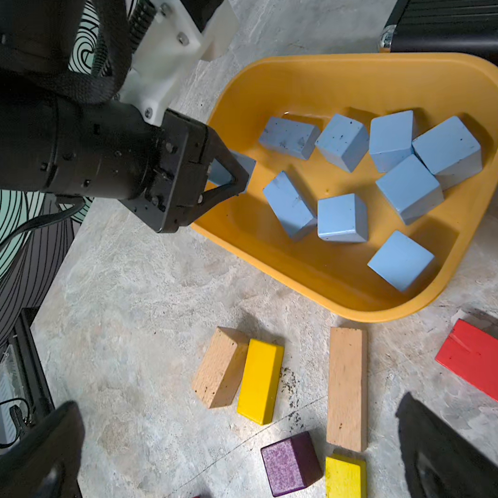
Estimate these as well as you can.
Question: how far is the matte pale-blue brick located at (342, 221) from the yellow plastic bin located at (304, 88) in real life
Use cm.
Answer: 13 cm.

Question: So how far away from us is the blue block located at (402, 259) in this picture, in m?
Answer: 0.21 m.

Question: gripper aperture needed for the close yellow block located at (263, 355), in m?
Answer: 0.03 m.

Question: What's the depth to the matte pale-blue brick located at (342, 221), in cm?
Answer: 24 cm.

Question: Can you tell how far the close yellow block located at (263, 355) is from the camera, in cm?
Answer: 27 cm.

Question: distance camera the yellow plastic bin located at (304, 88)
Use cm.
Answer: 30 cm.

